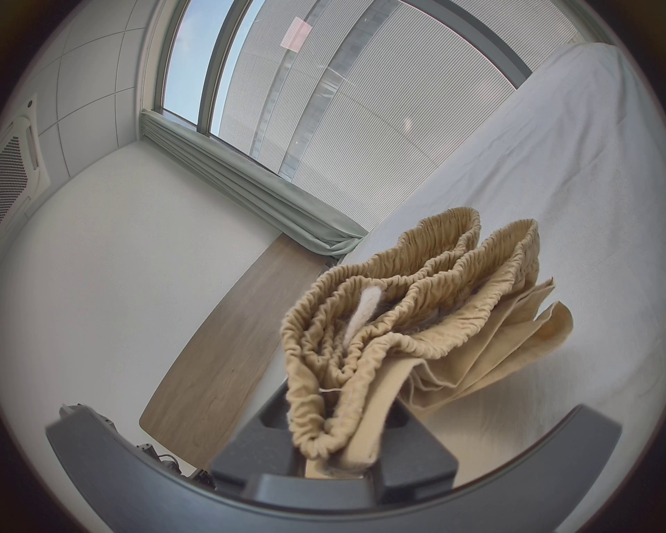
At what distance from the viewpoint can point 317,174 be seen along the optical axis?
3.685 feet

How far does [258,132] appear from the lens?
1032 mm

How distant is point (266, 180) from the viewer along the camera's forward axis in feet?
3.515

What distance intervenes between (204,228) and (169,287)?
1.543 feet

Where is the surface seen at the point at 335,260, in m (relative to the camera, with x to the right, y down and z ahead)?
(0.027, -0.050, 1.343)

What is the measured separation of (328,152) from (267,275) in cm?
85.0

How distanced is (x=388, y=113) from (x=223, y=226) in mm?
1253

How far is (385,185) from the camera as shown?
101.9cm

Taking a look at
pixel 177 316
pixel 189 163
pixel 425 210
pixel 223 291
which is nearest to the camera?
pixel 425 210

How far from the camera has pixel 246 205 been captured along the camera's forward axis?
121.2cm

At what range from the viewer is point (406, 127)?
76.5cm

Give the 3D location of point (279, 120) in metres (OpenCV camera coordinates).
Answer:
(-0.341, -0.946, 0.942)

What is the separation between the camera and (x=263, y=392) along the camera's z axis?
721 mm

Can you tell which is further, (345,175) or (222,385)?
(345,175)

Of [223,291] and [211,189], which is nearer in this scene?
[223,291]

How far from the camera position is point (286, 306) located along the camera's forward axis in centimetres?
101.5

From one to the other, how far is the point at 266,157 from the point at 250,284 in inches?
35.87

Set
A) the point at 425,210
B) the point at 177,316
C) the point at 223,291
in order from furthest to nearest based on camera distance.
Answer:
the point at 223,291 → the point at 177,316 → the point at 425,210

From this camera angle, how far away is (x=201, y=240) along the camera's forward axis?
3.332 feet

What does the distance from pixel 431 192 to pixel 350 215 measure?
666 millimetres

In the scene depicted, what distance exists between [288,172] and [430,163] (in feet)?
3.052

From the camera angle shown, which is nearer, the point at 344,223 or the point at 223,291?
the point at 223,291

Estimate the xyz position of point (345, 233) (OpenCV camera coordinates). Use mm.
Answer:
(87, -222, 1197)
